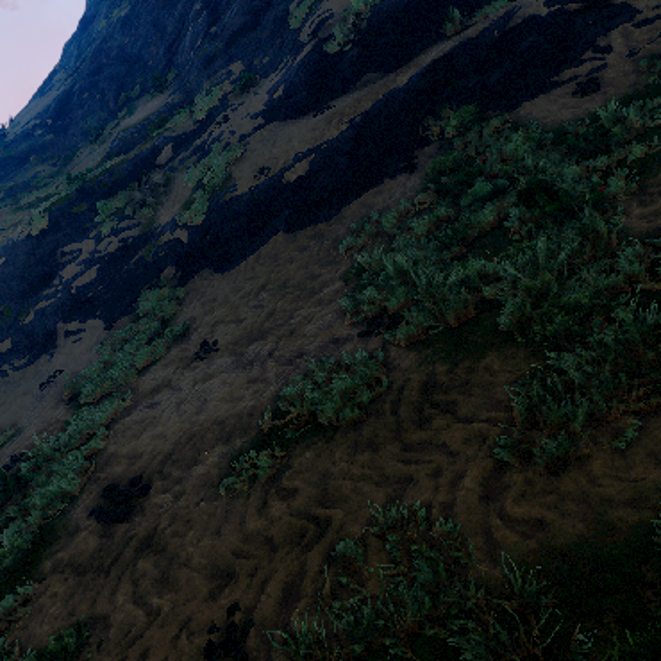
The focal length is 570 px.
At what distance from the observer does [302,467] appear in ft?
15.2

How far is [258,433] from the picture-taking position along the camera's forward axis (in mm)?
5558

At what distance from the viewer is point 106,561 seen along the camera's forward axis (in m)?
4.94

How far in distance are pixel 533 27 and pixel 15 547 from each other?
36.4ft

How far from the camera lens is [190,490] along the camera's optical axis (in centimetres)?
525

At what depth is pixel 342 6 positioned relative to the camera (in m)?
14.4

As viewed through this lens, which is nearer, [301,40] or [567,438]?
[567,438]

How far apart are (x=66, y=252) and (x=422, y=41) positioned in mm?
10850

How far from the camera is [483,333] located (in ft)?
16.2

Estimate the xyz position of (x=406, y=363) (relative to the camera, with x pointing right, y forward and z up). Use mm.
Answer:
(682, 5191, -305)

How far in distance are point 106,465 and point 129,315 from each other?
6389 mm

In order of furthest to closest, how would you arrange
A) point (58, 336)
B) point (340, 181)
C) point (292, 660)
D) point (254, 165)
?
point (58, 336) → point (254, 165) → point (340, 181) → point (292, 660)

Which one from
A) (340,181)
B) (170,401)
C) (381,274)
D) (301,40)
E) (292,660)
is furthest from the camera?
(301,40)

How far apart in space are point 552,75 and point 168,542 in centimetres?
919

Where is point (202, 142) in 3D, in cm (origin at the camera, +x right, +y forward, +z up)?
(-354, 1584, 518)

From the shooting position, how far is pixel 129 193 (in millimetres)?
16228

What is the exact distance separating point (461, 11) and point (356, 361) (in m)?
10.4

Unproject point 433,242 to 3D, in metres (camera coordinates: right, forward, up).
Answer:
(1.28, 7.23, 1.10)

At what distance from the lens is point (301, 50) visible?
1464 centimetres

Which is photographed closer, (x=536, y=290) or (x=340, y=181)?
(x=536, y=290)

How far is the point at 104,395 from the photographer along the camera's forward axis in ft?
31.9

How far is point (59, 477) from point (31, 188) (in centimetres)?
2108

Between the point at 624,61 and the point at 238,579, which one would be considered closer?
the point at 238,579
